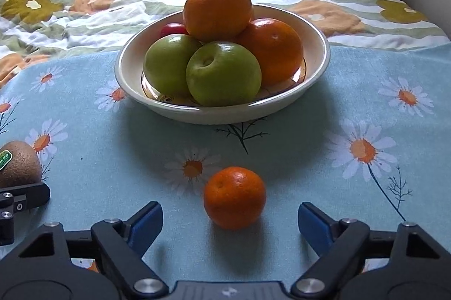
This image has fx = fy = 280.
**For a 4.9 cm opening, is the small tangerine narrow enough?**
yes

**distance camera the white bowl
No need to be exact. Tell me briefly.**
The scene depth at the white bowl is 18 cm.

**what is distance of the small tangerine to the camera
No need to be exact. Answer in a sentence.**
The distance from the camera to the small tangerine is 14 cm.

